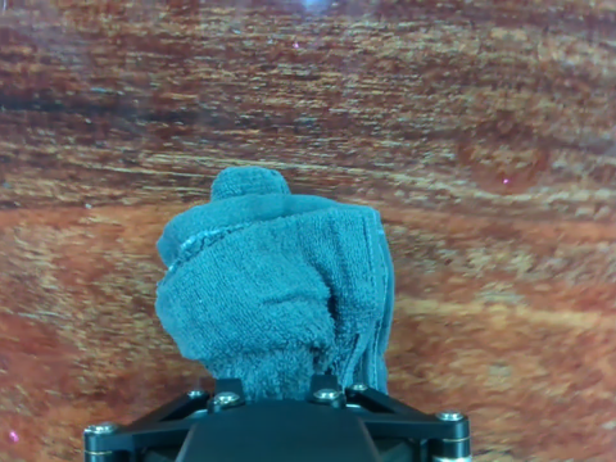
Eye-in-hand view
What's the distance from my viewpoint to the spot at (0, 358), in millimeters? Around 289 mm
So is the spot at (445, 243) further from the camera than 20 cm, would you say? Yes
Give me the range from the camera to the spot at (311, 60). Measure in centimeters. Around 31.8 cm
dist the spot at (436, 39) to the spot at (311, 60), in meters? Around 0.070 m
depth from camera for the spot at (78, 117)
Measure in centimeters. Around 30.8 cm
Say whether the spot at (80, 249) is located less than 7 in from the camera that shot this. No
